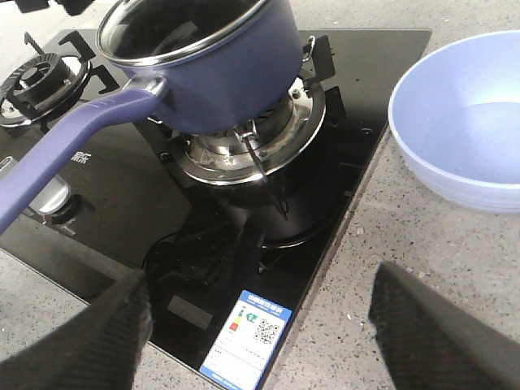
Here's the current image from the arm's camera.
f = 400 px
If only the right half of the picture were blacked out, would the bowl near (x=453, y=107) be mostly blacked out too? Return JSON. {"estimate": "yes"}
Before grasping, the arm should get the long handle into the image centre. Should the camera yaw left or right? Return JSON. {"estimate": "left"}
